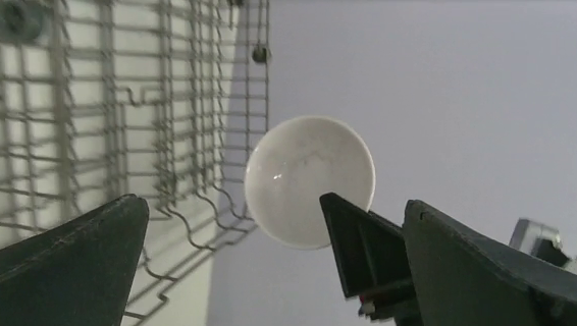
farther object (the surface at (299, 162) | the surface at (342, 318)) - the surface at (342, 318)
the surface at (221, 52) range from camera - 73.5 cm
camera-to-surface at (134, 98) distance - 53.2 cm
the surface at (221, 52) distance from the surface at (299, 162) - 39.8 cm
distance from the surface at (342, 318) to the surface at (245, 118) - 40.2 cm
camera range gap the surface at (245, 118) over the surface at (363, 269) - 49.9 cm
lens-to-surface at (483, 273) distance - 8.7 cm
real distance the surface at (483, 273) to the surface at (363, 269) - 24.3 cm
